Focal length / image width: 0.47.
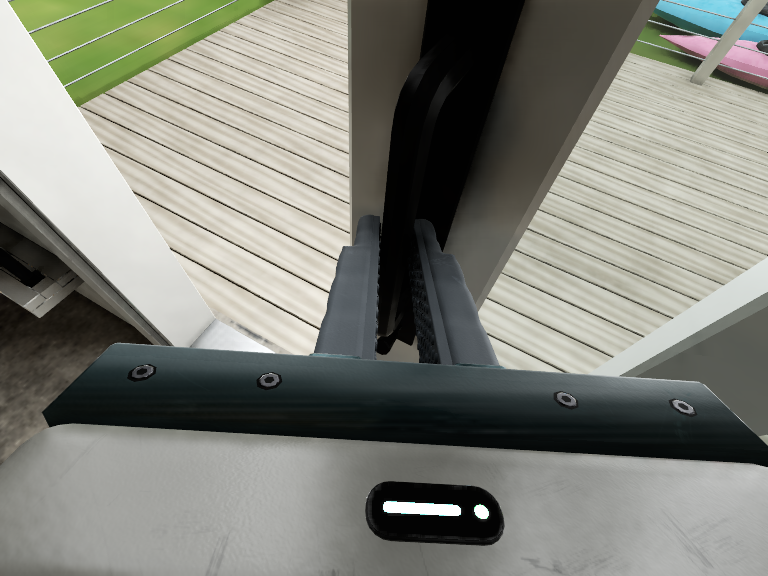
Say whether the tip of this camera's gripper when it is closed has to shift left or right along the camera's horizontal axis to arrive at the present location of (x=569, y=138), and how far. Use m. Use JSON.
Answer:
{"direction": "right", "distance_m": 0.073}

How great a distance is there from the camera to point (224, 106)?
1.904m

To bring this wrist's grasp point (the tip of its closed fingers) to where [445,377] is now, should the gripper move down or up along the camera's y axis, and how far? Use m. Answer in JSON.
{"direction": "down", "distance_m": 0.046}

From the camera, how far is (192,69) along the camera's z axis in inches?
81.25

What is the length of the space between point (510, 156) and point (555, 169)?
0.021 m

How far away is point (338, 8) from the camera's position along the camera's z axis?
259.4 centimetres

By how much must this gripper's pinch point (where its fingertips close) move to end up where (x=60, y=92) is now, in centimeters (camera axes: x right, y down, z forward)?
(-51.4, -27.9, 38.1)

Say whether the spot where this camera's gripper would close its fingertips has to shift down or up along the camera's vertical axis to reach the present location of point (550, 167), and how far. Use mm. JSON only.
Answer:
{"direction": "up", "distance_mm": 27}

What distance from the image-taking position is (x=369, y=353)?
0.326ft

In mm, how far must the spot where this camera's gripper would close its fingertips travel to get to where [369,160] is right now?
51

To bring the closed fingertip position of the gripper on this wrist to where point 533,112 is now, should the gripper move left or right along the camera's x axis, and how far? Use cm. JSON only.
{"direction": "right", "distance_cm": 5.7}

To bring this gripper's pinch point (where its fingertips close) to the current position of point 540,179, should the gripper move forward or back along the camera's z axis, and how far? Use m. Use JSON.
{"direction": "back", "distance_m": 0.030}

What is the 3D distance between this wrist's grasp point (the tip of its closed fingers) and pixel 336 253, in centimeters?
126.4

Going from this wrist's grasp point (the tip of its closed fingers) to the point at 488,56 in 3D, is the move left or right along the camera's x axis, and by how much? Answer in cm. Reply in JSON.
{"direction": "right", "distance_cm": 3.5}

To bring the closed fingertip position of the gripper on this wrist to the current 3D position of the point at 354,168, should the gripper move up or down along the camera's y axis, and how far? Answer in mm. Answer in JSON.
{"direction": "up", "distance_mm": 46}

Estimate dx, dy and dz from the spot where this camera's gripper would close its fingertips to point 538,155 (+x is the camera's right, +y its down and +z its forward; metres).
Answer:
(0.064, -0.032, -0.038)

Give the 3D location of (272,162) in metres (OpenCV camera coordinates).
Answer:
(-0.508, -0.572, 1.704)

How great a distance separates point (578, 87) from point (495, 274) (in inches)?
4.81

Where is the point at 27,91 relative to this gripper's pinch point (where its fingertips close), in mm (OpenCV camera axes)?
(-531, -262, 344)
